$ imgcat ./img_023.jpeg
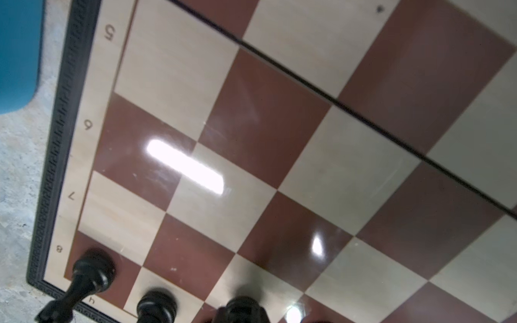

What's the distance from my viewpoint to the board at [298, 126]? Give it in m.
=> I'd say 0.081 meters.
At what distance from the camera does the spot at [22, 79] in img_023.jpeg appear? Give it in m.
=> It's roughly 0.093 meters from the lens.
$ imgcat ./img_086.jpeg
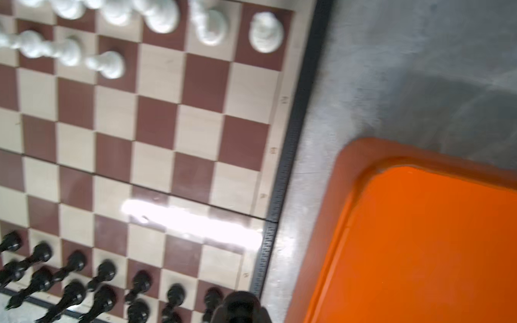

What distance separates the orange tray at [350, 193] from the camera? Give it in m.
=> Roughly 0.137 meters from the viewpoint.
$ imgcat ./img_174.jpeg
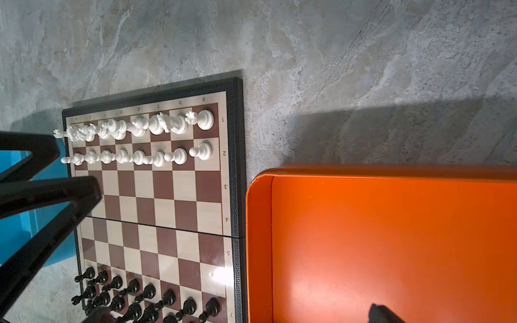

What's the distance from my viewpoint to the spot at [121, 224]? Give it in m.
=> It's 0.322 meters away.
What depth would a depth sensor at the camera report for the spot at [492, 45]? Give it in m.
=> The camera is 0.183 meters from the spot at [492, 45].
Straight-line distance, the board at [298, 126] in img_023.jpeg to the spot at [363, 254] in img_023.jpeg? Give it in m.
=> It's about 0.050 meters.
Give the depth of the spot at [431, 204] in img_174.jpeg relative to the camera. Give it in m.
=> Roughly 0.198 meters from the viewpoint.
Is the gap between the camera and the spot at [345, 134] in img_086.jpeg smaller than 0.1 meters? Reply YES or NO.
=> NO
